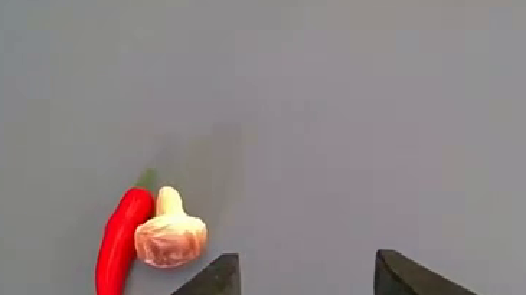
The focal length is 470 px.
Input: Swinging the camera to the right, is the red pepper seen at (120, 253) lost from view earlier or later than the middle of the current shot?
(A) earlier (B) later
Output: A
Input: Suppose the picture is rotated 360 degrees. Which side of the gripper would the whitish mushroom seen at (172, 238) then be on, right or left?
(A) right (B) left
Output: B
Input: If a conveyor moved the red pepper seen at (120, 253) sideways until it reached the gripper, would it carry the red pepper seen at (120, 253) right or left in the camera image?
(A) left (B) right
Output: B
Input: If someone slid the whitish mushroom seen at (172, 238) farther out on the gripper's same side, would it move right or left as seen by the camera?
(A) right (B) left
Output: B
